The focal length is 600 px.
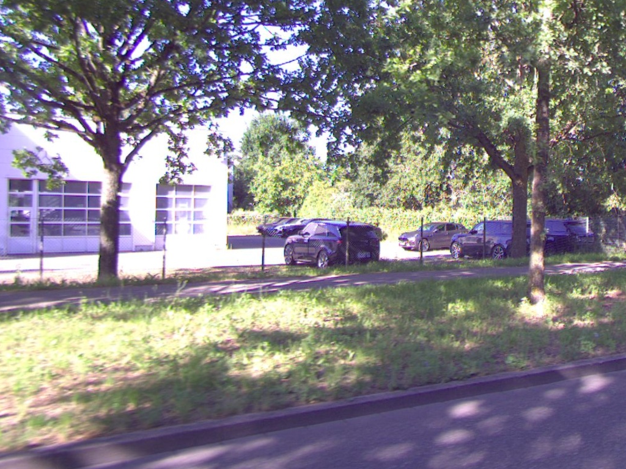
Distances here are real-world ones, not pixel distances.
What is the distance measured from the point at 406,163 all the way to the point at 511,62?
3851 centimetres

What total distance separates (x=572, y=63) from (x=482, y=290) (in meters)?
3.79

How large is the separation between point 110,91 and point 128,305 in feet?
23.0

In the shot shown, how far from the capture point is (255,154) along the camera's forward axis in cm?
7200

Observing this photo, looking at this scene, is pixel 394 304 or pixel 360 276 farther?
pixel 360 276

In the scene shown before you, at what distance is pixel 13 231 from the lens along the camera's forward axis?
101 ft

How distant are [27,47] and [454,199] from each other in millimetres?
37300

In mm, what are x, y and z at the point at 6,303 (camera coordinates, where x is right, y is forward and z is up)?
(-4344, 9611, -943)

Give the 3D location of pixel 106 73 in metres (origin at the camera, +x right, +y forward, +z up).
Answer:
(-4.48, 14.02, 3.42)

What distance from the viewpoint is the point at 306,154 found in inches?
2555

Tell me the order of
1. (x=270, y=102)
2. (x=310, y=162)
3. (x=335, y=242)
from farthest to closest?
(x=310, y=162) → (x=335, y=242) → (x=270, y=102)

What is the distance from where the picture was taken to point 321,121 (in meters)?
14.5

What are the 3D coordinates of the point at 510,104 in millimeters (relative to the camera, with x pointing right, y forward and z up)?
(5319, 15518, 3359)

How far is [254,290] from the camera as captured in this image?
32.9 ft

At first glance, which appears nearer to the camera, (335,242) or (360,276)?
(360,276)

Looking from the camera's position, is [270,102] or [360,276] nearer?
[360,276]

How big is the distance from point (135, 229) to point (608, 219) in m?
24.5

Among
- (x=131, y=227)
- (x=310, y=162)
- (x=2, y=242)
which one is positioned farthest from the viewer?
(x=310, y=162)

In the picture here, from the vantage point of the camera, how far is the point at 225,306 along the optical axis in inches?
342

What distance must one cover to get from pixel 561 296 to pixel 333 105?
749 cm

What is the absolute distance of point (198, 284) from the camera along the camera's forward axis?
1138 centimetres

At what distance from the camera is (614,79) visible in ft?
27.4

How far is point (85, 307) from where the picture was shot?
879cm
